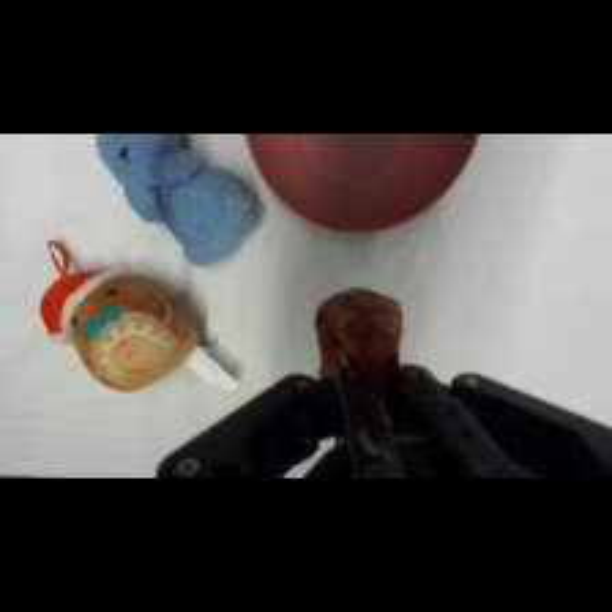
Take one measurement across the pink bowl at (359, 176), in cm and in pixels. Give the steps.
Physical span: about 14.5 cm
Edge pixels: (266, 183), (452, 183)
Span in pixels = 452 - 266 = 186 px
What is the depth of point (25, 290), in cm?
34.0
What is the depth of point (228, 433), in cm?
9.0
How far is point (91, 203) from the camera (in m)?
0.316
